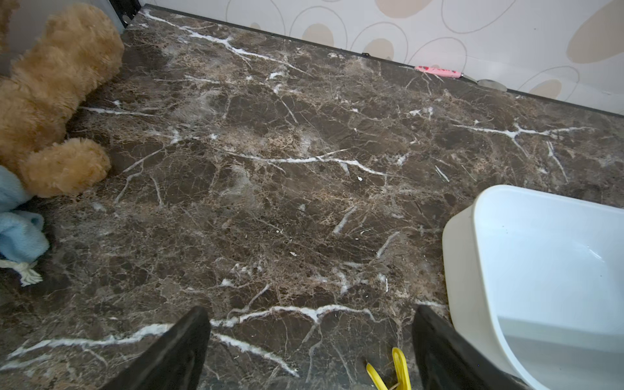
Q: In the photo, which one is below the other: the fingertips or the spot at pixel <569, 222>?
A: the fingertips
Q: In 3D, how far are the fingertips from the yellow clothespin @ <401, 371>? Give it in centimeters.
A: approximately 16.1 centimeters
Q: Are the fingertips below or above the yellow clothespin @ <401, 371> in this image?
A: above
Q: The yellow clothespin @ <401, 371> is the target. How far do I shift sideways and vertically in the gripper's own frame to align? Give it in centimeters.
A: 8.3 centimeters to the right, 13.1 centimeters down
